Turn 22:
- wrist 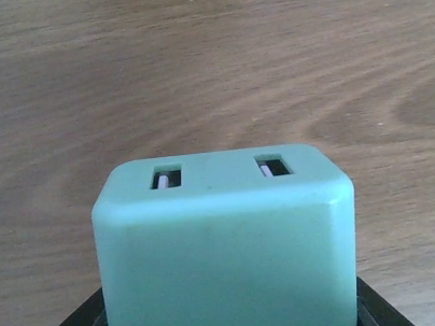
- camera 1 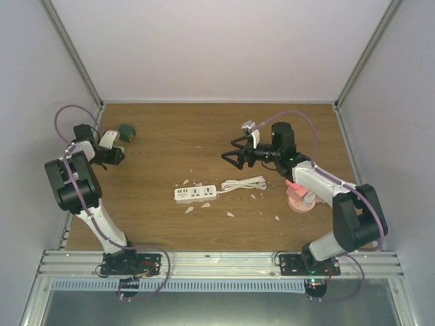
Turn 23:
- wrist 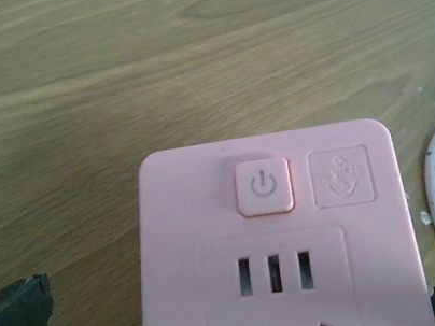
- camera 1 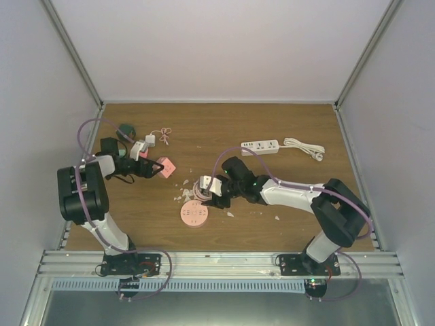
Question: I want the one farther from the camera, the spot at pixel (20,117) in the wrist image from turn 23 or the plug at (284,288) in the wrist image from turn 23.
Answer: The spot at pixel (20,117) in the wrist image from turn 23, it's more distant.

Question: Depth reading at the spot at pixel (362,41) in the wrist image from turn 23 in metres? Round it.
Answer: Somewhere near 0.24 m.

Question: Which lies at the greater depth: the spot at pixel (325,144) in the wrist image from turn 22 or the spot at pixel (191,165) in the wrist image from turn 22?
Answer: The spot at pixel (325,144) in the wrist image from turn 22 is the more distant one.

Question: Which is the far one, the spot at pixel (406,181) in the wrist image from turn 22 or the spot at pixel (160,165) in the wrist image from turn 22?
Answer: The spot at pixel (406,181) in the wrist image from turn 22 is the more distant one.

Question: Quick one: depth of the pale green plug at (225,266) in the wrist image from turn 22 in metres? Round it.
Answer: Somewhere near 0.06 m.

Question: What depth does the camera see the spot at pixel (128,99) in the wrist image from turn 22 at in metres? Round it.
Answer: The depth is 0.12 m.

